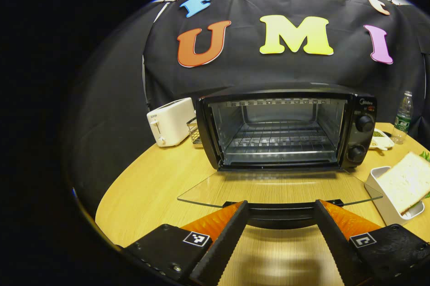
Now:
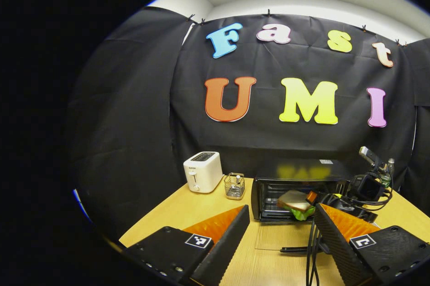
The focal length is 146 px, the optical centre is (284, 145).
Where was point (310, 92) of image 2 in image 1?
[296, 25]
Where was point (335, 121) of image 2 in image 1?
[330, 52]
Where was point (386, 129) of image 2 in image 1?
[393, 70]
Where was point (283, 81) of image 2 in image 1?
[262, 19]
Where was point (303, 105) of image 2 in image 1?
[288, 37]
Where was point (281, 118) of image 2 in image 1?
[262, 50]
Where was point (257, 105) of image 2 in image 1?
[233, 43]
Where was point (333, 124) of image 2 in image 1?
[328, 54]
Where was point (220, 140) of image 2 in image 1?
[194, 86]
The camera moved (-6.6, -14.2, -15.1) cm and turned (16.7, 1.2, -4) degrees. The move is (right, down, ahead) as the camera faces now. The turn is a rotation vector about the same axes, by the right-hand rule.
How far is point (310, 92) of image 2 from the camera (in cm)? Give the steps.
Match in image 1: (296, 25)
Lens distortion: too large to triangulate
Estimated depth ≈ 77.9 cm
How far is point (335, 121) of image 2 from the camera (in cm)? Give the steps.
Match in image 1: (330, 52)
Lens distortion: too large to triangulate
Estimated depth ≈ 80.3 cm
